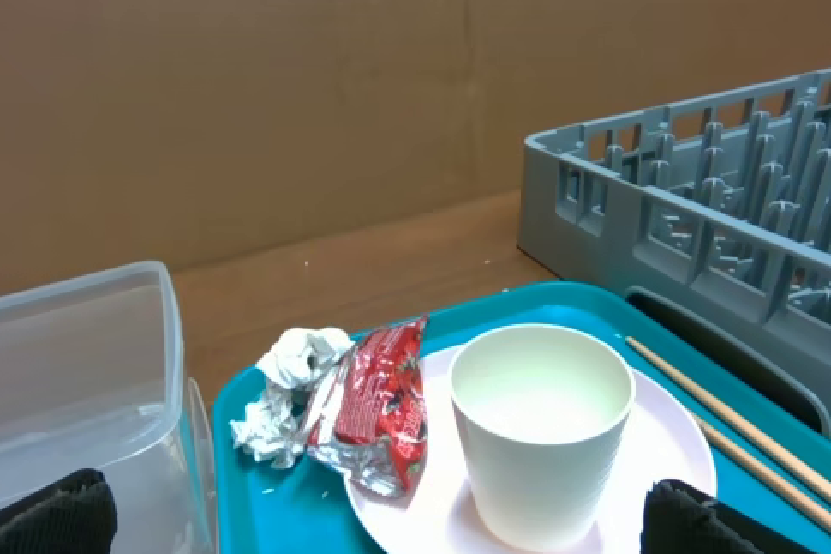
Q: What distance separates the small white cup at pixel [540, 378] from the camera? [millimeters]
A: 258mm
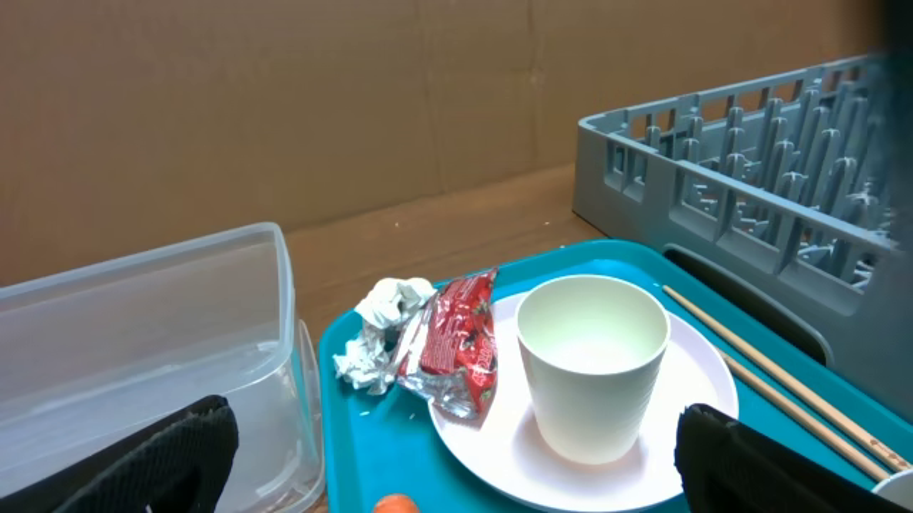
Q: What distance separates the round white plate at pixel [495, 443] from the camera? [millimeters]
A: 274mm
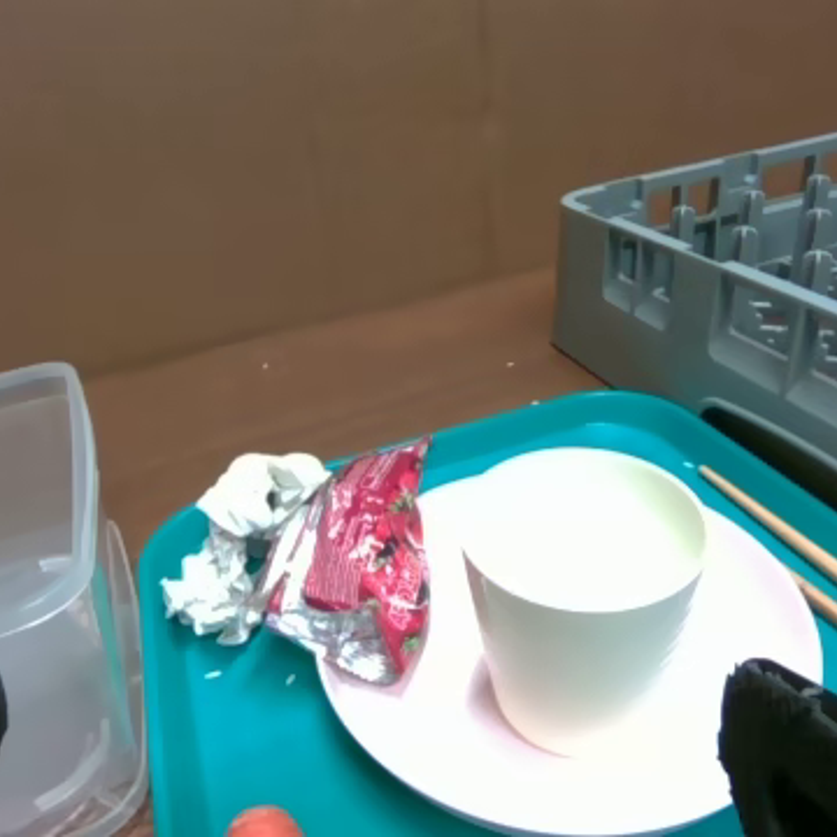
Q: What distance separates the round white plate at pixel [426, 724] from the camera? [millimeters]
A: 274mm
